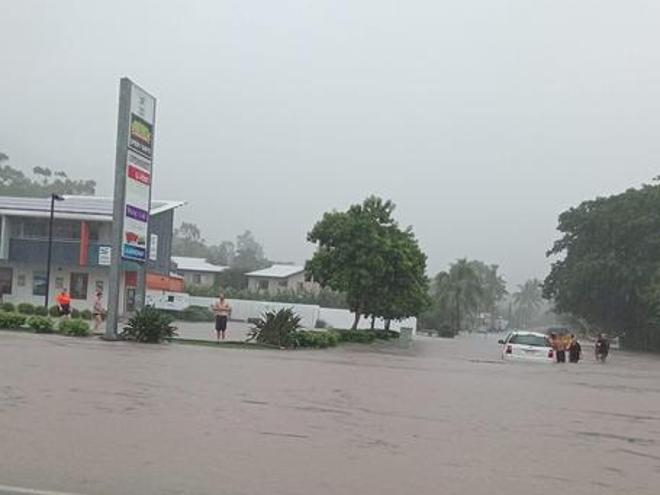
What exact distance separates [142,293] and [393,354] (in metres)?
9.26

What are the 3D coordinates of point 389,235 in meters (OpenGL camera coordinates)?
(2.91, 0.57, -41.46)

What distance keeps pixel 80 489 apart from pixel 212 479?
1.13 m

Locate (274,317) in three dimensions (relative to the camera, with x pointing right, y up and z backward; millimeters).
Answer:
(-1785, -2254, -27398)

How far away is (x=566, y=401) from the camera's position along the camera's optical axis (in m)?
15.5

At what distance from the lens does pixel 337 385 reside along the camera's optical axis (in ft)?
52.1

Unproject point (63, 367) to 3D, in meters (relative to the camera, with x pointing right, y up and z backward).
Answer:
(-4.86, -2.19, -15.41)

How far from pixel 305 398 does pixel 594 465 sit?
215 inches

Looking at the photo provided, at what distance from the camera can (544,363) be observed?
25.6m

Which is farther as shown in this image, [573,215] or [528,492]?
[573,215]

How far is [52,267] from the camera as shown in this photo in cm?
5211

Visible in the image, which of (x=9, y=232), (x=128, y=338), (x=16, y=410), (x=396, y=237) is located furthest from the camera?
(x=9, y=232)

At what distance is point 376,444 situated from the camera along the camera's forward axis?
9310mm

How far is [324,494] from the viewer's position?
6.85m

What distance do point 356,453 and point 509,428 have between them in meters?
3.33

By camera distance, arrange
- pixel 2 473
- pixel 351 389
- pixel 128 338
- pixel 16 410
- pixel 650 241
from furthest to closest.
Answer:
pixel 650 241
pixel 128 338
pixel 351 389
pixel 16 410
pixel 2 473

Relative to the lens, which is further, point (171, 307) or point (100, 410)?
point (171, 307)

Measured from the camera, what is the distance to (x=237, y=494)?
666 cm

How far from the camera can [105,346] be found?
2217cm

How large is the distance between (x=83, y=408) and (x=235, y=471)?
3.76m

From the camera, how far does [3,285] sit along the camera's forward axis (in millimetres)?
52899

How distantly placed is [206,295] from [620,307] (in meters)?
34.4

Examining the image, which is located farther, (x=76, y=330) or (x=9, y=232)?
(x=9, y=232)
